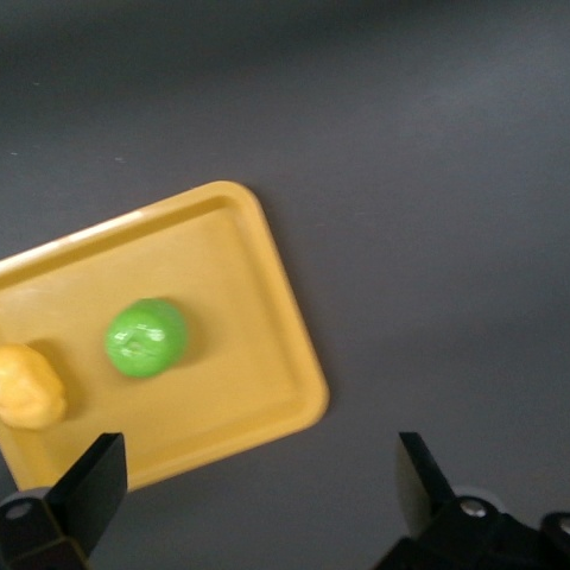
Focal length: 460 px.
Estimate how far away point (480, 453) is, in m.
0.514
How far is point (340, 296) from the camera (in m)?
0.488
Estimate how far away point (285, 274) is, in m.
0.484
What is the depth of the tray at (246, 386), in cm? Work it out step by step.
Physical size: about 26.9 cm
Opposite edges: (87, 228), (178, 473)
Apparent size = sqrt((178 - 87)^2 + (473 - 228)^2) = 261 px
Distance from the camera = focal length * physical size / apparent size = 460 * 26.9 / 261 = 47.4 cm
